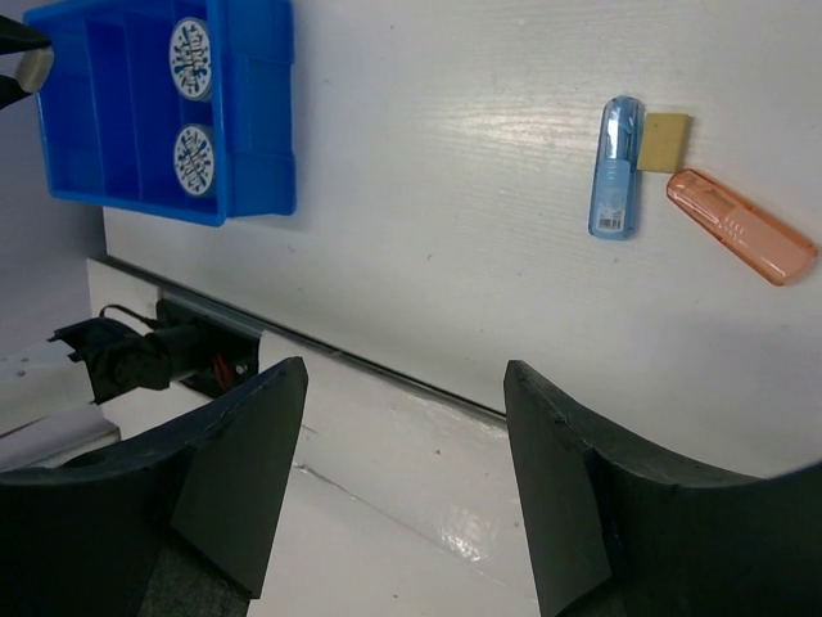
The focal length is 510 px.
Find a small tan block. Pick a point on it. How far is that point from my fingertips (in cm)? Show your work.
Where the fingertips would meet: pixel (402, 369), depth ≈ 14.9 cm
Small tan block: pixel (665, 129), depth ≈ 28.6 cm
Ahead = object depth − fingertip depth = 28.6 − 14.9 = 13.7 cm
Right of the fingertips ≈ 14.5 cm
Down from the fingertips ≈ -12.0 cm
Straight-line distance = √(ahead² + right² + down²) = √(13.7² + 14.5² + (-12.0)²) = 23.3 cm
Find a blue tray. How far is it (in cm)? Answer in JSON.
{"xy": [112, 108], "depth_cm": 55.8}
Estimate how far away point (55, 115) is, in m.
0.583
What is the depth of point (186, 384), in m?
0.664
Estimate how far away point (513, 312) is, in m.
0.378
